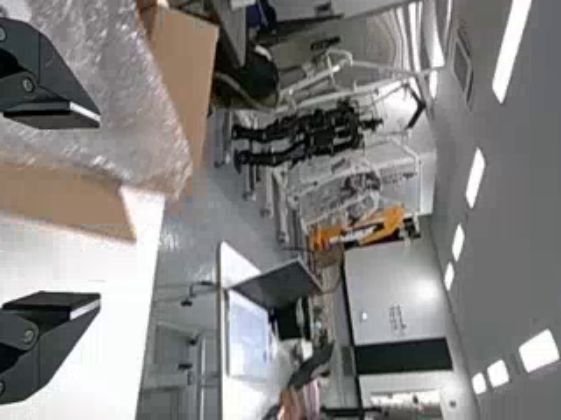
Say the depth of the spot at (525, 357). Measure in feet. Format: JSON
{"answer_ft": 16.2}
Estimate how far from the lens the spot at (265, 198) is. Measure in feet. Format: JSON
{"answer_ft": 14.1}
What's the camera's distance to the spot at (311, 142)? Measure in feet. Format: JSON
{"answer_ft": 11.3}
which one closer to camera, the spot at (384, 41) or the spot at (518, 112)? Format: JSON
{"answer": "spot at (518, 112)"}
